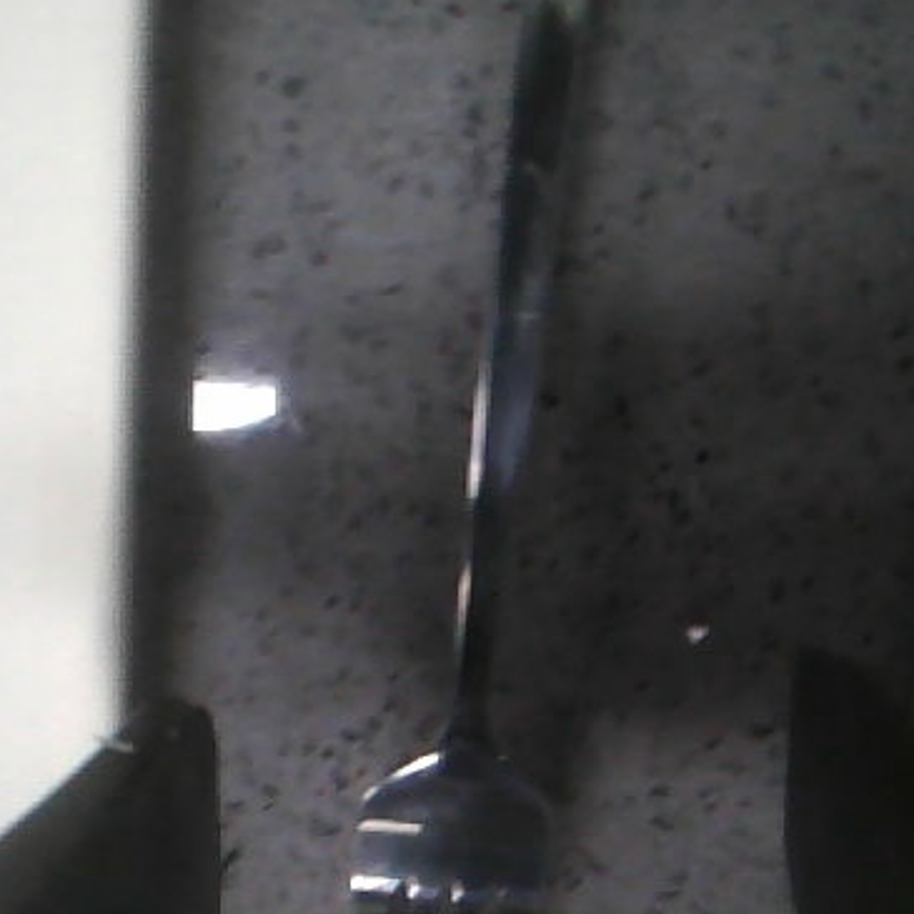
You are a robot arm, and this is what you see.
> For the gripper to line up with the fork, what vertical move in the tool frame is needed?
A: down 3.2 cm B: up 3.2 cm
A
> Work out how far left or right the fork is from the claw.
left 0.8 cm
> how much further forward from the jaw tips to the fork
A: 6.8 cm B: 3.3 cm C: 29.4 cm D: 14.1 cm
B
